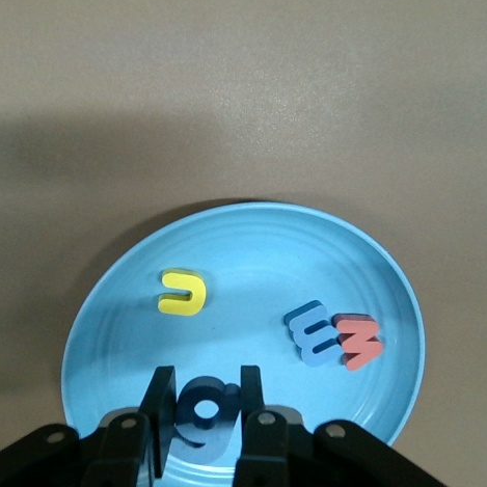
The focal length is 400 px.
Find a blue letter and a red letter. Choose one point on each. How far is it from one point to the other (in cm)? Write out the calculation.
Blue letter: at (314, 332), depth ~ 23.2 cm
Red letter: at (356, 341), depth ~ 23.5 cm
Offset in the image plane ~ 2.6 cm
Depth offset = 23.5 - 23.2 = 0.3 cm
Distance = sqrt(offset in the image plane**2 + depth offset**2) = sqrt(2.6**2 + 0.3**2) = 2.6 cm
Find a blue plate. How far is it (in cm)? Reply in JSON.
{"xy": [242, 249], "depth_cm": 21.8}
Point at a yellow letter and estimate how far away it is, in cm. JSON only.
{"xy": [197, 293], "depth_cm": 21.4}
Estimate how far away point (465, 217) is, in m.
0.239
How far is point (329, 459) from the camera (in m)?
0.103
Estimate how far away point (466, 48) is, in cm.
21.3
